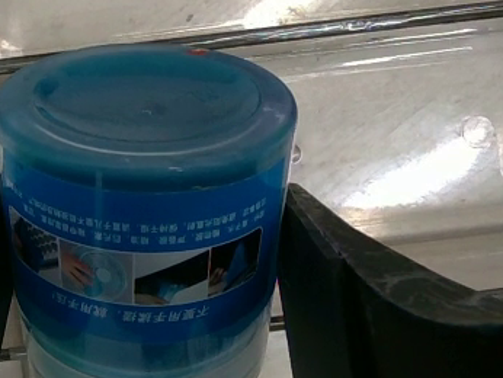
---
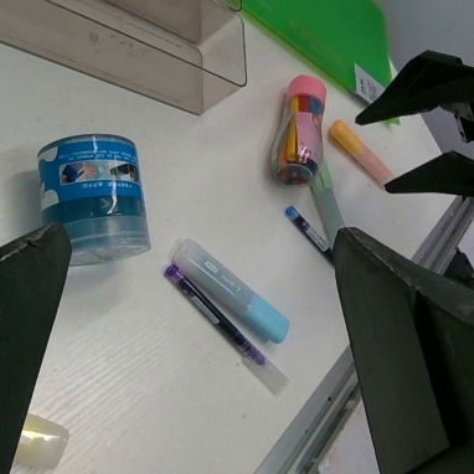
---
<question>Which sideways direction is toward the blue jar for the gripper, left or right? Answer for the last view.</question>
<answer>left</answer>
